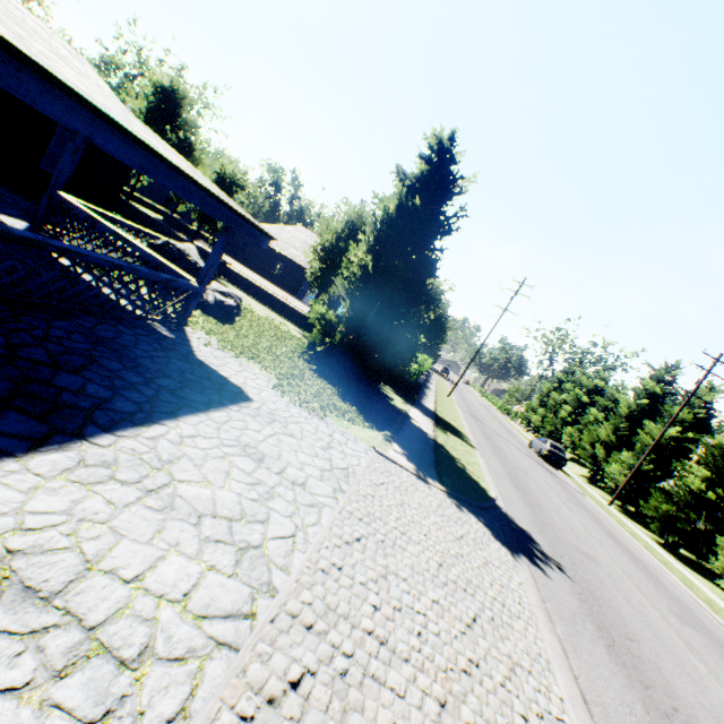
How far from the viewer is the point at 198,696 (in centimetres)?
224

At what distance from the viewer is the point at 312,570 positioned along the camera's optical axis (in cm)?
375

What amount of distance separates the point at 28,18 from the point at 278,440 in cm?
1924

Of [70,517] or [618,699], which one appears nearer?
[70,517]

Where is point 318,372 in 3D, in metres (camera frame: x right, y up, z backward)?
(-1.49, -0.37, -12.41)

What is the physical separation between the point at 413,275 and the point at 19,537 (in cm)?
1305

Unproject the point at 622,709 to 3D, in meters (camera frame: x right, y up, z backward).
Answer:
(3.25, -4.34, -4.52)

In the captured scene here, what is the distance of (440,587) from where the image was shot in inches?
183

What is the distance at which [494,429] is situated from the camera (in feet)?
99.2

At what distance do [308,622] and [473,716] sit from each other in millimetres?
1639

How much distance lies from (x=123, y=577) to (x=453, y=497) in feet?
22.6

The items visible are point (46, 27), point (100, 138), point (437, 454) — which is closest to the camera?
point (100, 138)

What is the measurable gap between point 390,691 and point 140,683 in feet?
6.25

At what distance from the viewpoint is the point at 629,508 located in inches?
1098

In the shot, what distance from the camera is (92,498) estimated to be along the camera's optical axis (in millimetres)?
3092

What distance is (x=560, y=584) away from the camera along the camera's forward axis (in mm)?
7156

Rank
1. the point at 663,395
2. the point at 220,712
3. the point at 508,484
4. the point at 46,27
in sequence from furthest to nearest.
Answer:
the point at 663,395
the point at 46,27
the point at 508,484
the point at 220,712

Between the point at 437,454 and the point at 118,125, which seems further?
the point at 437,454

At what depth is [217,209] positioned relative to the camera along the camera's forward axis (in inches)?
268

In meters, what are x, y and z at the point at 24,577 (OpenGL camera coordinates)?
(-2.15, -1.37, -2.30)

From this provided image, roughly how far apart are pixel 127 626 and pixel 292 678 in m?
1.21

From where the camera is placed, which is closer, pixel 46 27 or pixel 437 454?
pixel 437 454

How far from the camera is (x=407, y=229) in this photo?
534 inches
